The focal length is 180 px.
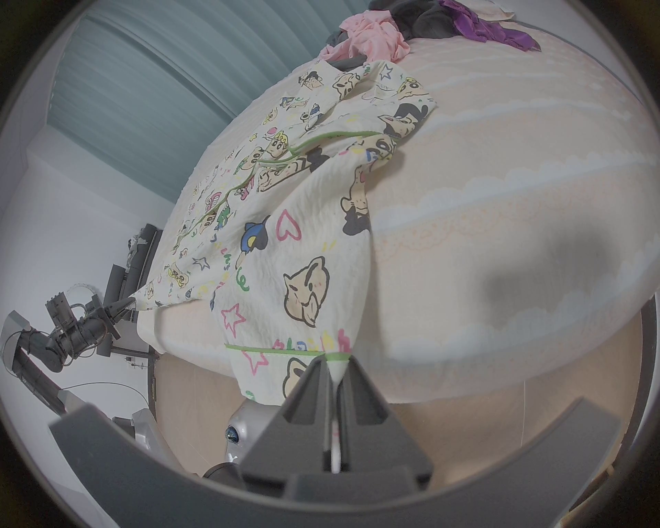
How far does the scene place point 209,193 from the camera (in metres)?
0.36

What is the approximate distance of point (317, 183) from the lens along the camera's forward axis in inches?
4.32

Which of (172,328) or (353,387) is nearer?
(353,387)

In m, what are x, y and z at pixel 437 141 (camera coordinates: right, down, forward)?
(0.079, -0.090, 0.101)

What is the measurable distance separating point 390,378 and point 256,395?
8.9 cm

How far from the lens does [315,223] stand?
119mm

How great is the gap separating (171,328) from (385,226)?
14.38 inches

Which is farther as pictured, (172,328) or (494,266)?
(172,328)

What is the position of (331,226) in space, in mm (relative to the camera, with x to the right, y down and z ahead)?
(1, -25, 113)

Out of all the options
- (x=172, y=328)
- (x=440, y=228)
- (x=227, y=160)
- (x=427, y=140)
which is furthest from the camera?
(x=227, y=160)

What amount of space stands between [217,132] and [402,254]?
6.339ft

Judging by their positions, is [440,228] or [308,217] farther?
[308,217]

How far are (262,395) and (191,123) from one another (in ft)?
6.61

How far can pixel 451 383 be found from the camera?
6.8 centimetres

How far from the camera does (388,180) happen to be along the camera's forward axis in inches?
4.35

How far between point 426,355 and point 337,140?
0.495 feet

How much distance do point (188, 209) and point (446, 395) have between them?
651mm

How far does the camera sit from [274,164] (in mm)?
177

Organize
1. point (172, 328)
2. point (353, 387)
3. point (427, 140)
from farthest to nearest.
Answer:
point (172, 328)
point (427, 140)
point (353, 387)

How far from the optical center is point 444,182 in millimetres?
91

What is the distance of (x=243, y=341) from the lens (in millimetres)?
115

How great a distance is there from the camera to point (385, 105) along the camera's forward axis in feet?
0.41

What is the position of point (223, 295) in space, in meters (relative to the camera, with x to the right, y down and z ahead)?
(-0.091, 0.027, 0.139)
